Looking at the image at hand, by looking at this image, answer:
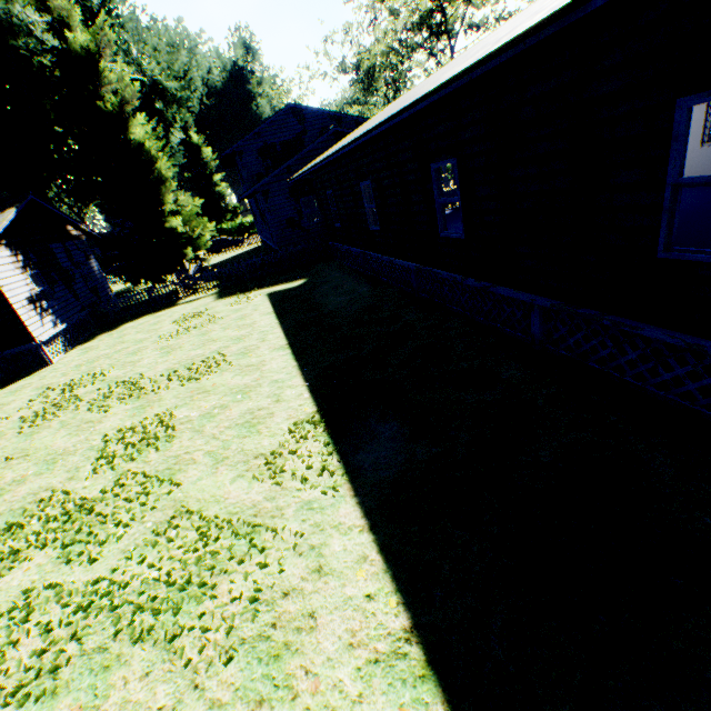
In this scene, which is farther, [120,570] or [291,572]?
[120,570]

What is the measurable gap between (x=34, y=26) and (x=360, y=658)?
103 ft

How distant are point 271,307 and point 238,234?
153 feet

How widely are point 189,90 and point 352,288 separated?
93.0ft

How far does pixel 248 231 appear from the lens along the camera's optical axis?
55562 mm

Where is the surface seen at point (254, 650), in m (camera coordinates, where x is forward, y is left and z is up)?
(3.31, 0.94, -2.75)

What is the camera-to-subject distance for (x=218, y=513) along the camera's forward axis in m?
4.96

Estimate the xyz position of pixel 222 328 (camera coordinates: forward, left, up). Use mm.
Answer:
(13328, 4977, 1020)

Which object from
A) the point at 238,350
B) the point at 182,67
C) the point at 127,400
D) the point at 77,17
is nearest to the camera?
the point at 127,400

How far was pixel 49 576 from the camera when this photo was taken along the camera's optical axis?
4691 mm

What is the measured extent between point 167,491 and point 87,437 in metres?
3.87

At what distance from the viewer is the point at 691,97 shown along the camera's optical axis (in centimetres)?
345

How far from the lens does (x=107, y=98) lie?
1858 centimetres

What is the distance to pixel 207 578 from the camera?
4.10 meters

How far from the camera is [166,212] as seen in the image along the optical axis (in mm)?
21344

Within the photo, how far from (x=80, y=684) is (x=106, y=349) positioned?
14.1 m

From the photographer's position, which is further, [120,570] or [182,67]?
[182,67]

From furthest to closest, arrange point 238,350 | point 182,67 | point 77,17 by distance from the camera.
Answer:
point 182,67, point 77,17, point 238,350

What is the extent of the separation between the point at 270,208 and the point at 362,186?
10.7m

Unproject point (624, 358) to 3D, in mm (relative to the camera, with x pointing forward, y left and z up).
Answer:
(5199, -3940, -41)

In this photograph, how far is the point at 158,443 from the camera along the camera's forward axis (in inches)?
276

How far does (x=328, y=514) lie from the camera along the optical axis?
4.50m
